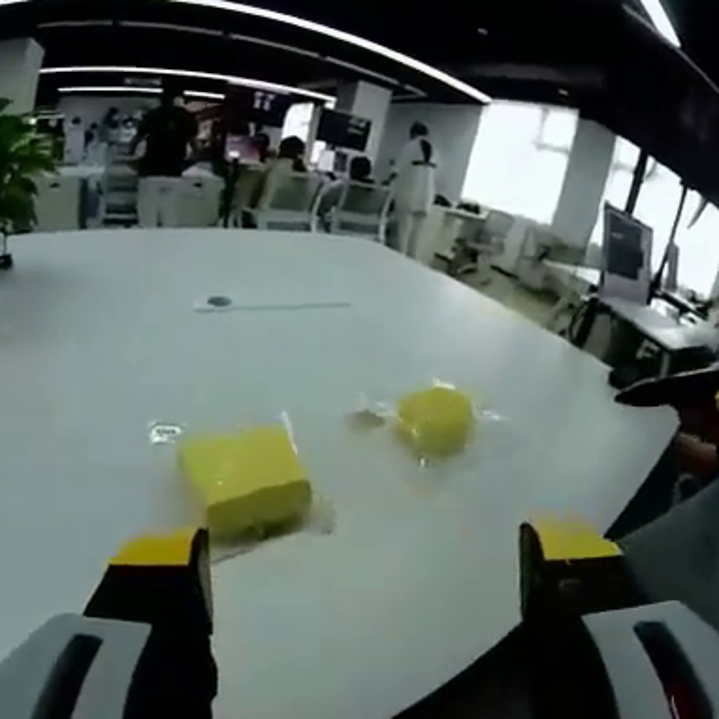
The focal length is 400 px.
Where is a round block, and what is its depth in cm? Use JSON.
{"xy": [437, 418], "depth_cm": 39.0}
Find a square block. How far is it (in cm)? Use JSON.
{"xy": [241, 477], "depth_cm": 26.0}
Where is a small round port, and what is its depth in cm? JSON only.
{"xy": [217, 302], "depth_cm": 62.3}
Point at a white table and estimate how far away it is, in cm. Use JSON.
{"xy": [38, 401], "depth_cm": 30.6}
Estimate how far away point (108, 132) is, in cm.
433.1
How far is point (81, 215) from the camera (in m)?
2.473
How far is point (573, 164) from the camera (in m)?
4.258
